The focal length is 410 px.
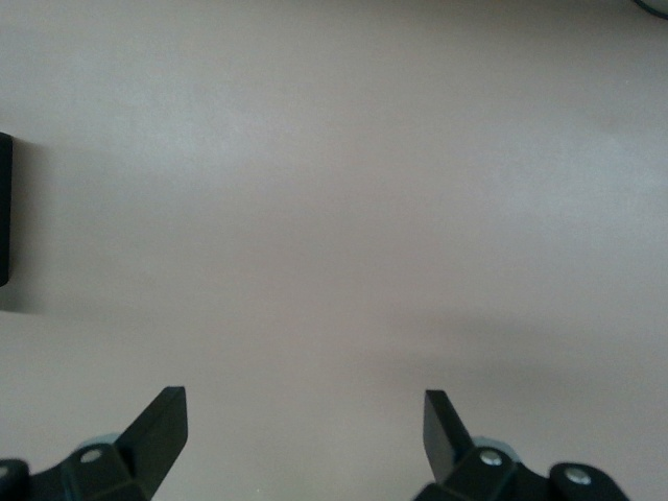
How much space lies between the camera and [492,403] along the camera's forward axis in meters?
0.610

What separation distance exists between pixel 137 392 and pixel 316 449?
28.9 centimetres

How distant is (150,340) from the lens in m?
0.605

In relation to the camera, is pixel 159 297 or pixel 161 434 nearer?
pixel 161 434

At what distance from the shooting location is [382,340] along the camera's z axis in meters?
0.601

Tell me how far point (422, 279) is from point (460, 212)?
11.1 cm

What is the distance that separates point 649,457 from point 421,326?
41.2 centimetres

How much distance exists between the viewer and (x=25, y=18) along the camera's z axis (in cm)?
55.4

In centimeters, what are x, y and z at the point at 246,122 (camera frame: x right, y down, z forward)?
(-12.6, -18.2, 56.7)

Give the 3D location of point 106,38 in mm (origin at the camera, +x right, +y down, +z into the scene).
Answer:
(-319, -298, 556)

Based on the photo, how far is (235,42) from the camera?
55.4cm

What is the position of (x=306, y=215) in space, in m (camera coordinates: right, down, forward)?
(-0.043, -0.052, 0.581)

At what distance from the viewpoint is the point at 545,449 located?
617 mm

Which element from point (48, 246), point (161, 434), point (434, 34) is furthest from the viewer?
point (48, 246)

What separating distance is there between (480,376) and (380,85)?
0.449 metres

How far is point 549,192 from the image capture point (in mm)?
573

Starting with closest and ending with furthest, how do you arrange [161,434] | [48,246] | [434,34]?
[161,434], [434,34], [48,246]

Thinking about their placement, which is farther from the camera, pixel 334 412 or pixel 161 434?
pixel 334 412

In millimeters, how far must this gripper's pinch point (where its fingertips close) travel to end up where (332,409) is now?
485

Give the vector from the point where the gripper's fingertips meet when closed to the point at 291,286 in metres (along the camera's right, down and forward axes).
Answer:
(-0.055, -0.009, 0.429)

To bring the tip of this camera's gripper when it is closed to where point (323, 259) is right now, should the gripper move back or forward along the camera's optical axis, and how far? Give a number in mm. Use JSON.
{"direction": "forward", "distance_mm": 424}

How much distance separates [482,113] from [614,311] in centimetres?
35.1

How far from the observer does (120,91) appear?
0.564 m

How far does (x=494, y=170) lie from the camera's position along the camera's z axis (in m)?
0.570

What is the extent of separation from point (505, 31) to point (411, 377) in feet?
1.666

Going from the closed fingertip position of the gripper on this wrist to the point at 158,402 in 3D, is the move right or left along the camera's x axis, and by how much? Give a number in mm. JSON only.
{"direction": "left", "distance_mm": 52}
